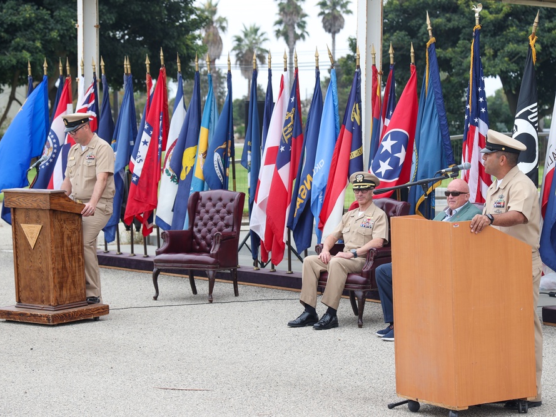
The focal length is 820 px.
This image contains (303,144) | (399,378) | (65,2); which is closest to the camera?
(399,378)

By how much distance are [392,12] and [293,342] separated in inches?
965

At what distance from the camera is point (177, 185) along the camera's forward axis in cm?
992

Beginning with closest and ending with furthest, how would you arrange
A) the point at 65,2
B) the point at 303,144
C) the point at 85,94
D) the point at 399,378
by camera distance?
1. the point at 399,378
2. the point at 303,144
3. the point at 85,94
4. the point at 65,2

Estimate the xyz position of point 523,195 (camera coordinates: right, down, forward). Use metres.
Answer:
(1.40, -0.08, 4.69)

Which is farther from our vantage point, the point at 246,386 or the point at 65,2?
the point at 65,2

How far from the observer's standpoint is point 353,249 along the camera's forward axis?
7437 mm

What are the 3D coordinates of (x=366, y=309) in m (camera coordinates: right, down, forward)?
(0.87, 1.00, 8.12)

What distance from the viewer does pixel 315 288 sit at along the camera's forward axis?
728cm

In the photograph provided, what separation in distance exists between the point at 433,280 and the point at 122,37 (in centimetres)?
2280

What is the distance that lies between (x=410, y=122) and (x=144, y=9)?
18262mm

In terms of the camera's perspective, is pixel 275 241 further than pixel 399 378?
Yes

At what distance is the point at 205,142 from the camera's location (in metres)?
9.76

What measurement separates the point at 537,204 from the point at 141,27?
22540mm

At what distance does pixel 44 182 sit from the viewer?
1084 centimetres

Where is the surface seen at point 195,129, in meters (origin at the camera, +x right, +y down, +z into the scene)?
(-1.00, -0.95, 9.91)

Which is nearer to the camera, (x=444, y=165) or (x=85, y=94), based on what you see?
(x=444, y=165)

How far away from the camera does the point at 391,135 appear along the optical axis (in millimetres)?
8255

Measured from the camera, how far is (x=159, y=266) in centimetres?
874

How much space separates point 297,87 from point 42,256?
3.32 metres

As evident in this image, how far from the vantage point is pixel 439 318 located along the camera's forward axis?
4386mm

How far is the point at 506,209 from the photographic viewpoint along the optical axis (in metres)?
4.79

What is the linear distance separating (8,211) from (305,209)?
15.2 ft
